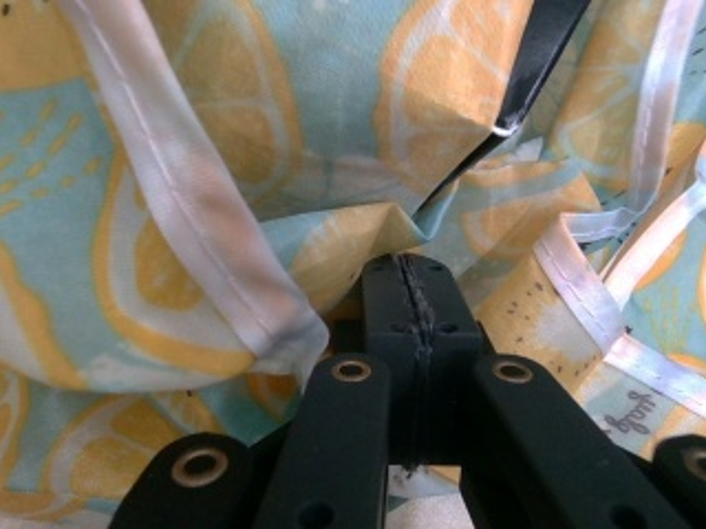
Please compute the straight-line distance between the spot at (x=257, y=311) and the spot at (x=444, y=444).
A: 14 millimeters
B: 24 millimeters
C: 40 millimeters
D: 68 millimeters
C
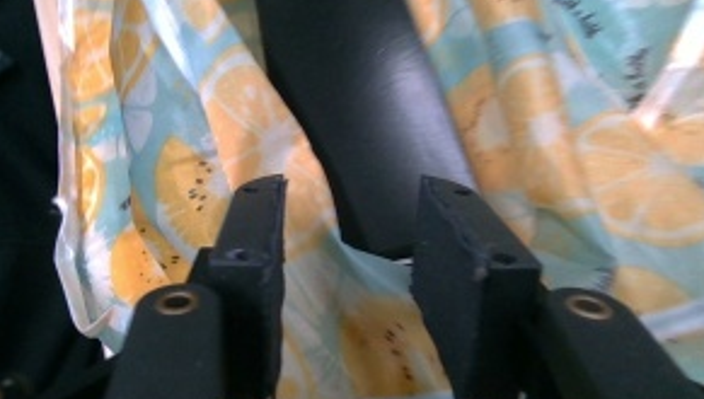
Please compute the straight-line distance between the box at (x=356, y=71) and the spot at (x=395, y=184).
A: 27 millimeters
B: 41 millimeters
C: 17 millimeters
D: 63 millimeters
B
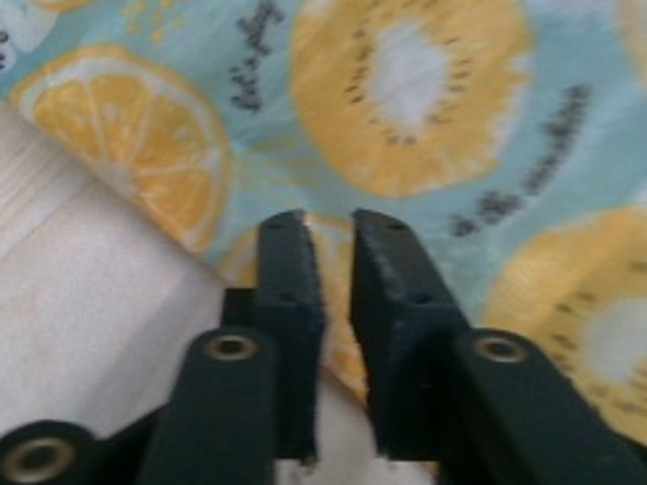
Please compute the straight-line distance between the spot at (x=394, y=399) and the hem at (x=98, y=176).
A: 281 millimeters
B: 189 millimeters
C: 128 millimeters
D: 86 millimeters
D
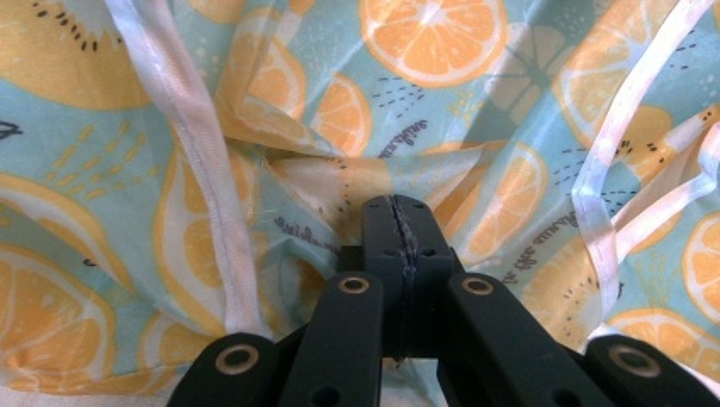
Please compute the straight-line distance between the spot at (x=493, y=78) and the spot at (x=357, y=77).
A: 85 millimeters
B: 46 millimeters
B
